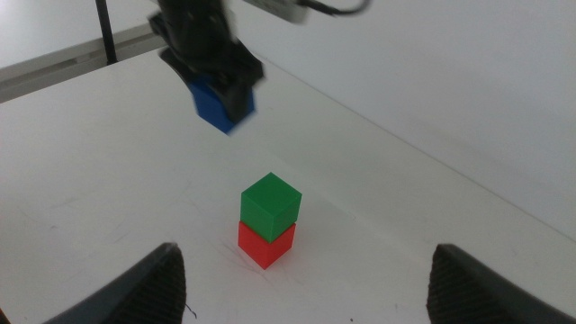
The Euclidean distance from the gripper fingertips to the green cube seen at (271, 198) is 34.2 cm.
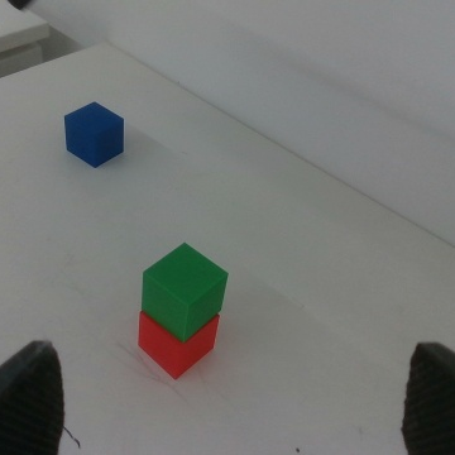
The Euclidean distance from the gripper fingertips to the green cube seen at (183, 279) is 34.2 cm.
